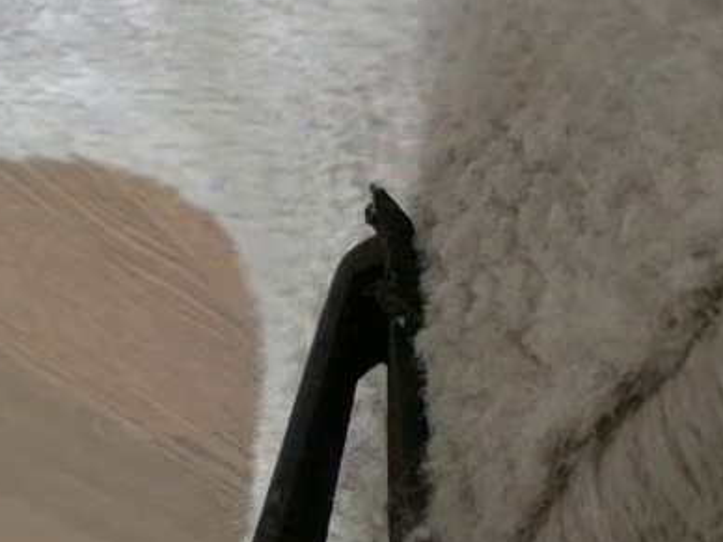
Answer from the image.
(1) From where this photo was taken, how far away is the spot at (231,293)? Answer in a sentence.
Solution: The spot at (231,293) appears at a camera distance of 506 mm.
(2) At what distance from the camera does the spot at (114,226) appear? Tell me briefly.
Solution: The spot at (114,226) sits 457 mm from the camera.
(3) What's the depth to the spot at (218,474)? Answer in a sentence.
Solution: From where the picture was taken, the spot at (218,474) is about 721 mm away.
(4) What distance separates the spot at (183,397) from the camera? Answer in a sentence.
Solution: By my estimate, the spot at (183,397) is 611 mm from the camera.
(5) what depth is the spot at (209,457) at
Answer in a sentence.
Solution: From the viewpoint of this photo, the spot at (209,457) is 694 mm away.
